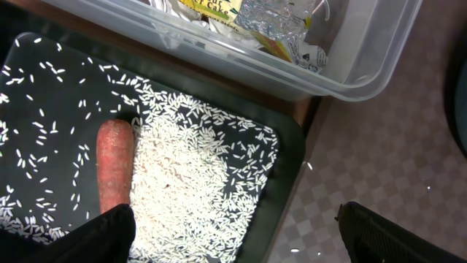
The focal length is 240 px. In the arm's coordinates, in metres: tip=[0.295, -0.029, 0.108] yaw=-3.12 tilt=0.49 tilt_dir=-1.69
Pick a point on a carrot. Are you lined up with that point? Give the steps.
Carrot: pixel (115, 142)
Where the gripper would land: (224, 173)
Offset right in the picture ≈ -0.084 m
Offset up in the picture ≈ 0.028 m
Picture right, in the arm's axes = (cos(yaw), sin(yaw)) = (cos(-3.12), sin(-3.12)) = (-1.000, -0.022)
Picture up, in the arm's axes = (-sin(yaw), cos(yaw)) = (0.022, -1.000)
Move = offset right · picture right + offset up · picture up = -0.084 · (-1.000, -0.022) + 0.028 · (0.022, -1.000) = (0.085, -0.026) m
Goal = tip + move = (0.295, -0.029) + (0.085, -0.026) = (0.380, -0.055) m
Distance to move = √(0.085² + (-0.026)²) = 0.089 m
Lined up (within 0.02 m)? 0.089 ≥ 0.02, so no
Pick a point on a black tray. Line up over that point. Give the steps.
Black tray: pixel (20, 22)
Where the gripper would land: (224, 173)
Offset right in the picture ≈ -0.174 m
Offset up in the picture ≈ 0.128 m
Picture right, in the arm's axes = (cos(yaw), sin(yaw)) = (cos(-3.12), sin(-3.12)) = (-1.000, -0.022)
Picture up, in the arm's axes = (-sin(yaw), cos(yaw)) = (0.022, -1.000)
Move = offset right · picture right + offset up · picture up = -0.174 · (-1.000, -0.022) + 0.128 · (0.022, -1.000) = (0.177, -0.124) m
Goal = tip + move = (0.295, -0.029) + (0.177, -0.124) = (0.472, -0.153) m
Distance to move = √(0.177² + (-0.124)²) = 0.216 m
Lined up to begin with (within 0.02 m)? 0.216 ≥ 0.02, so no
